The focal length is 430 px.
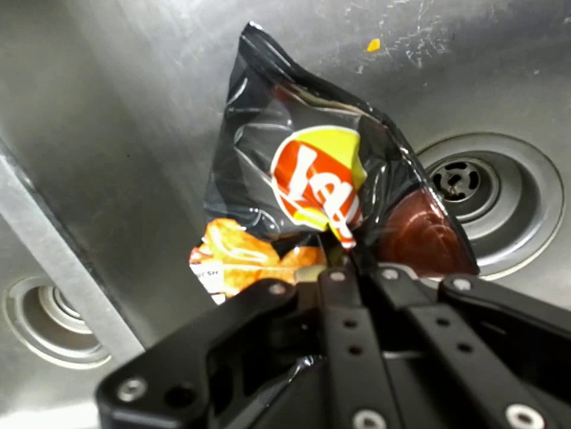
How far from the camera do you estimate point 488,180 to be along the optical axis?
1.043 feet

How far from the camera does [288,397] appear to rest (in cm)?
8.4

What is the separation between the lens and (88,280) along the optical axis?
0.675 feet

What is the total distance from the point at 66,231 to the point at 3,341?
0.332 m

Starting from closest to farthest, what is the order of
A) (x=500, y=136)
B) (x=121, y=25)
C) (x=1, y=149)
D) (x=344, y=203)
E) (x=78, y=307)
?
(x=344, y=203) < (x=1, y=149) < (x=78, y=307) < (x=121, y=25) < (x=500, y=136)

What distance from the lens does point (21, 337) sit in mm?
434

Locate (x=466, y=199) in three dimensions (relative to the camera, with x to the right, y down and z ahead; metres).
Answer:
(0.135, -0.011, 0.334)

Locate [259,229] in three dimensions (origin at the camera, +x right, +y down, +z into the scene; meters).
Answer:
(-0.010, 0.005, 0.158)

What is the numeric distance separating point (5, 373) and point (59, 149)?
386 mm

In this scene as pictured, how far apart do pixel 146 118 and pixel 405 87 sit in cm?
16.4

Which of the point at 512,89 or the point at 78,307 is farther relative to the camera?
the point at 512,89

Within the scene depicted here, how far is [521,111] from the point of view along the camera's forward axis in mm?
268

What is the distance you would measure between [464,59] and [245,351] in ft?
0.734

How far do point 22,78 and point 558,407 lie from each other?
0.226 meters

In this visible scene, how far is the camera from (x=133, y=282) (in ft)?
0.756

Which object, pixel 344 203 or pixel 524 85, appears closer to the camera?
pixel 344 203

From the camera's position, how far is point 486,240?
33.3 centimetres

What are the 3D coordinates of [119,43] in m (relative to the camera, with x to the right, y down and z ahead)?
(-0.101, -0.104, 0.257)

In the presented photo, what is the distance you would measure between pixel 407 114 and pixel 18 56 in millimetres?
217

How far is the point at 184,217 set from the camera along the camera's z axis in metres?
0.296

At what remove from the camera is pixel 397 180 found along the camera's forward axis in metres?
0.151

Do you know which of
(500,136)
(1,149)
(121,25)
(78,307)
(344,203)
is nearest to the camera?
(344,203)

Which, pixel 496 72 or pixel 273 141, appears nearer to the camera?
pixel 273 141
